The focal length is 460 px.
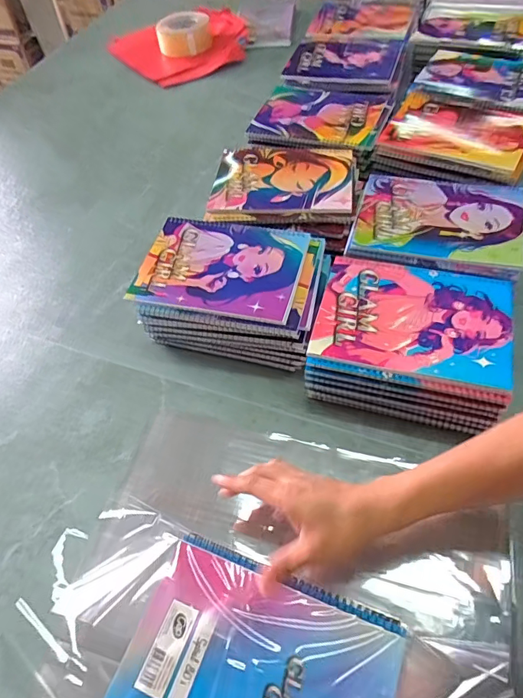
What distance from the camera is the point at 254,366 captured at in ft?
1.894

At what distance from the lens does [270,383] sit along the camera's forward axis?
22.38 inches

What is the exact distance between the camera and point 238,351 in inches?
22.17

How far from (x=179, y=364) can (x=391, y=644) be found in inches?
14.71

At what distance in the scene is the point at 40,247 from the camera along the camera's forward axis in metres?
0.768

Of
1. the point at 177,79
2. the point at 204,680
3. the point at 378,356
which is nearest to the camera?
the point at 204,680

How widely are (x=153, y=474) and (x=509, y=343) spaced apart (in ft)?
1.302

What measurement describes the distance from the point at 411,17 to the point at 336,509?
1.058 metres

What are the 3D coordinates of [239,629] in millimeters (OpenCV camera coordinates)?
(-17, 221, 371)

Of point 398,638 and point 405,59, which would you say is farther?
point 405,59

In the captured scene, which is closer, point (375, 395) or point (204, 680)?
point (204, 680)

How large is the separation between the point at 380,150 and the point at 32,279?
1.890 feet

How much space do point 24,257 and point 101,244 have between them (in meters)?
0.129

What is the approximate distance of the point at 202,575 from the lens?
0.397 m

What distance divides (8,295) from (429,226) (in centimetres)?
61.6

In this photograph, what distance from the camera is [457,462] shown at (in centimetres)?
35.9

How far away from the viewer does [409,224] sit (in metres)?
0.590

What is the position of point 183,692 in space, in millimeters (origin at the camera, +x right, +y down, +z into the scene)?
(-58, 257, 350)

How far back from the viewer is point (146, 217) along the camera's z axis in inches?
30.77

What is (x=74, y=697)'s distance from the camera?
1.291 ft

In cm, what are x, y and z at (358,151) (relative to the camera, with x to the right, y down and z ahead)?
(14.7, -29.9, 70.1)

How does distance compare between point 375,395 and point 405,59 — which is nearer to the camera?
point 375,395

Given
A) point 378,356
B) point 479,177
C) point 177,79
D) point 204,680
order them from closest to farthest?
point 204,680 < point 378,356 < point 479,177 < point 177,79
